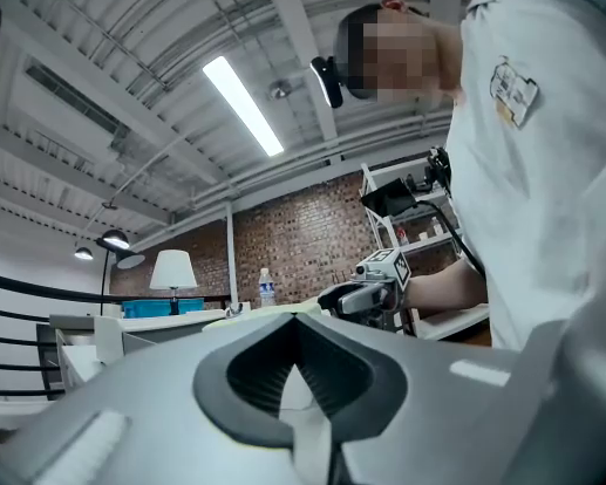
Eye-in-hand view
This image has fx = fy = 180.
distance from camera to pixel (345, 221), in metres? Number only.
2.4
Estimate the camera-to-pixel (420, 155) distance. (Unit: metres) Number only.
2.3
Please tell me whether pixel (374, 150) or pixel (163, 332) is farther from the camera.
pixel (374, 150)
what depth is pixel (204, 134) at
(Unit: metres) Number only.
1.9
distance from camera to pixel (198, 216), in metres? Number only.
3.1
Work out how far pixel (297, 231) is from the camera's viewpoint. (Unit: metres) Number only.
2.5
